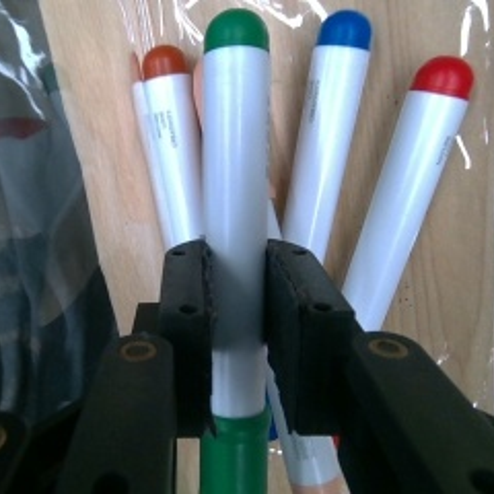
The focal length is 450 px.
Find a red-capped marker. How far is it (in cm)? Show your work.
Location: (410, 175)
Opposite edges: (379, 181), (431, 201)
Apparent size = sqrt((431 - 379)^2 + (201 - 181)^2) = 56 px
Actual size ≈ 1.4 cm
Depth = focal length * actual size / apparent size = 450 * 1.4 / 56 = 11.2 cm
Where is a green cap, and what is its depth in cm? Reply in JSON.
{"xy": [235, 31], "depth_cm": 9.1}
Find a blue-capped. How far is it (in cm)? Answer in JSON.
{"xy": [330, 124], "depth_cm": 12.4}
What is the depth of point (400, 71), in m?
0.125
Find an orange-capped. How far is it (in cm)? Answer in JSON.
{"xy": [173, 134], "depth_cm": 13.4}
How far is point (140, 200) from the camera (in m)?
0.160
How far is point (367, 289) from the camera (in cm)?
12.8
